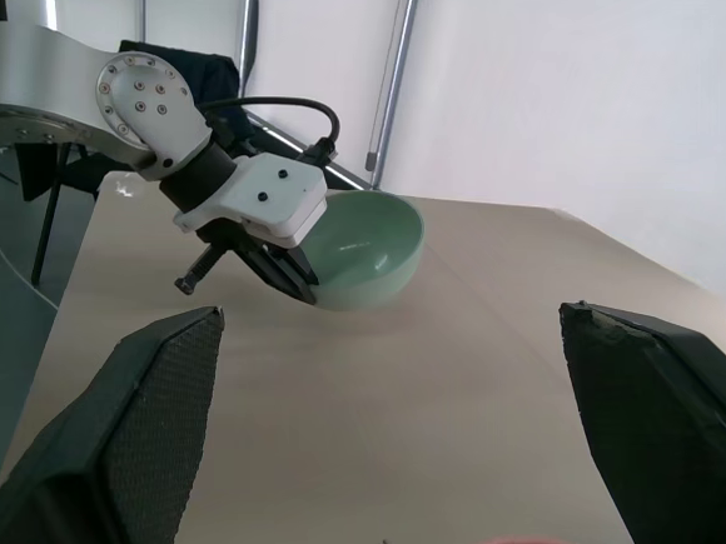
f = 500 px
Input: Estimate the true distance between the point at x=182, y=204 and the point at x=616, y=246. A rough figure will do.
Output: 71 centimetres
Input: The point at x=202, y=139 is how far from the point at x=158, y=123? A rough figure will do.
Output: 3 centimetres
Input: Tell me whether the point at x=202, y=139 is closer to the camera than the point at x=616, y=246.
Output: yes
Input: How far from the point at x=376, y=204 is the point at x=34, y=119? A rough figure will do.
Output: 27 centimetres
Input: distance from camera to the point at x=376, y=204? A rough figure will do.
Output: 45 centimetres
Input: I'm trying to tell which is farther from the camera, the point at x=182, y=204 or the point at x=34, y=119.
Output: the point at x=182, y=204
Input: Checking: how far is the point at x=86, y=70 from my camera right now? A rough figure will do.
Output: 25 centimetres
